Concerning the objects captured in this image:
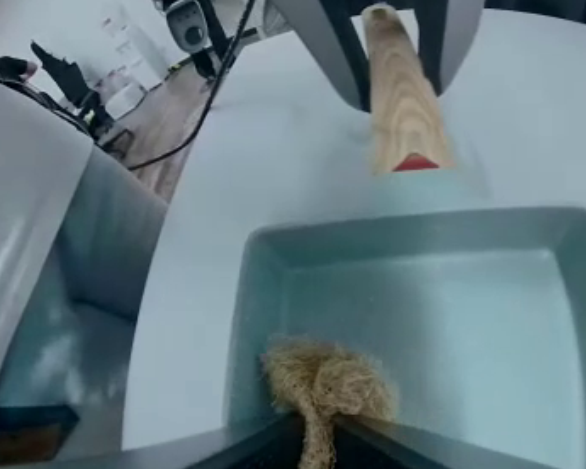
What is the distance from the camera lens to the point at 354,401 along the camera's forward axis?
0.095 metres

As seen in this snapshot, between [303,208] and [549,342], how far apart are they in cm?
16.0

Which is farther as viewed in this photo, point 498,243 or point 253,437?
point 498,243

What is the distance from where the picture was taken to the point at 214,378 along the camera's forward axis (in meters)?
0.134

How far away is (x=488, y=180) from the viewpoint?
13.6 centimetres

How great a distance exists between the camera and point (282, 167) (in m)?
0.205

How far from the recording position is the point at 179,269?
19.2cm

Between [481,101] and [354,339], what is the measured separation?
210mm

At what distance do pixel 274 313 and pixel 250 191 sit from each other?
107 millimetres

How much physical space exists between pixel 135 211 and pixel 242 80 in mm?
206

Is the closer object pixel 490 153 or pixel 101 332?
pixel 490 153

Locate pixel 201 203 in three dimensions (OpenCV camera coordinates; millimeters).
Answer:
(-78, -28, 222)

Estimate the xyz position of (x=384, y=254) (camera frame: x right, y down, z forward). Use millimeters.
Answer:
(46, 9, 125)

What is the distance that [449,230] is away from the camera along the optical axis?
104 millimetres

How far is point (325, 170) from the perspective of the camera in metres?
0.186

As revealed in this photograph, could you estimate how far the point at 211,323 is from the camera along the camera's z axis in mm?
155

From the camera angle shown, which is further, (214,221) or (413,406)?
(214,221)
